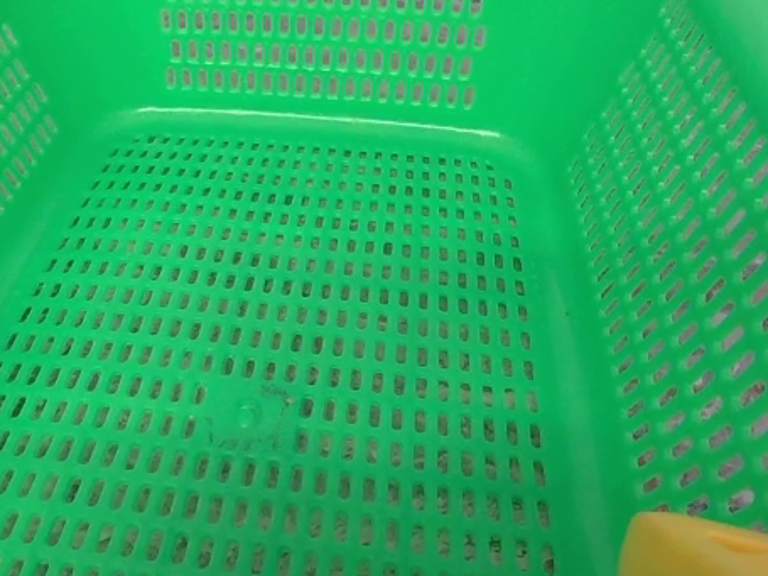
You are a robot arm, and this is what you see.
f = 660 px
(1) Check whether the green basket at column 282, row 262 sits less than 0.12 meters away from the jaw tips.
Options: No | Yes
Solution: No
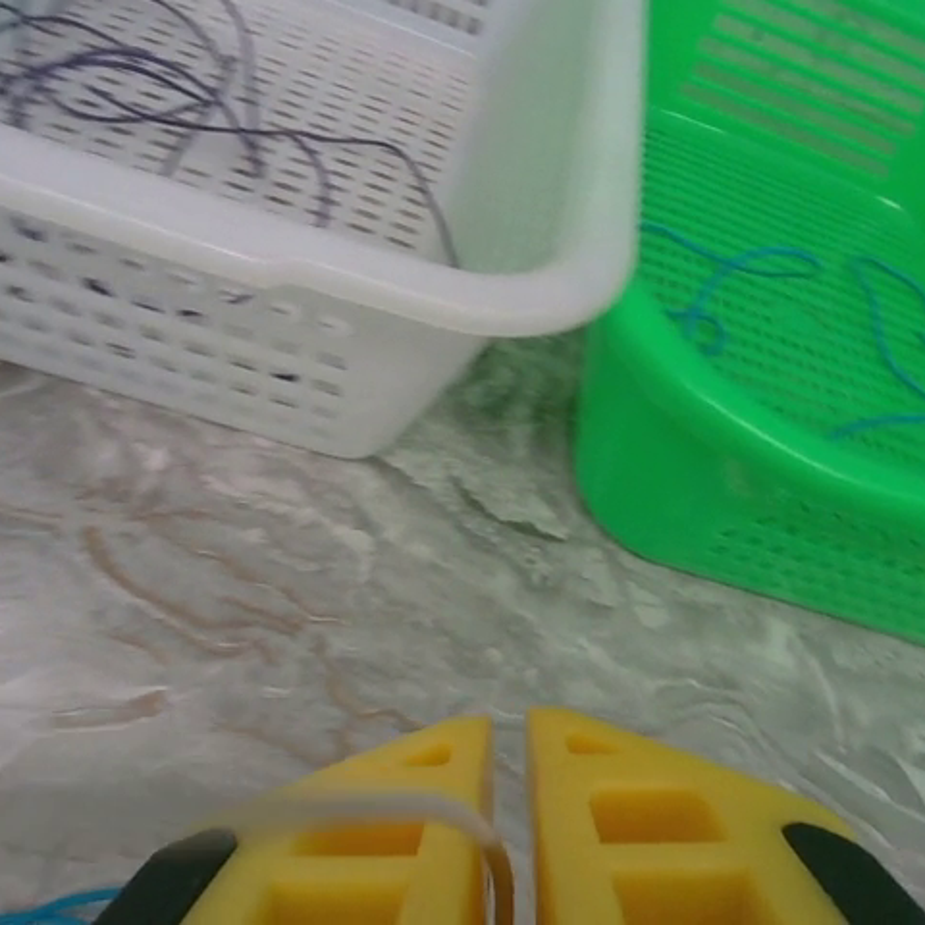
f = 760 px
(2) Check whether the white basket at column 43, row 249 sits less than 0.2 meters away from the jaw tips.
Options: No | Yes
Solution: Yes
